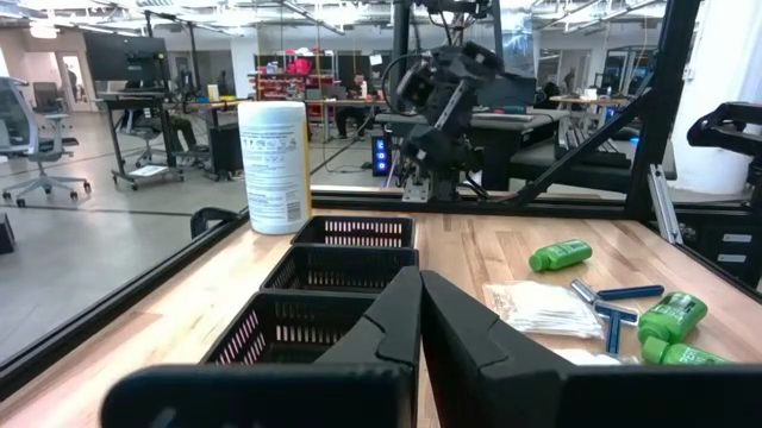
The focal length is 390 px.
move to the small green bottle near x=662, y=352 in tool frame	right: 0.237 m; down: 0.172 m; forward: 0.182 m
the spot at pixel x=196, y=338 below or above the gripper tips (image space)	below
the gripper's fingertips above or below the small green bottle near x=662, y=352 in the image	above
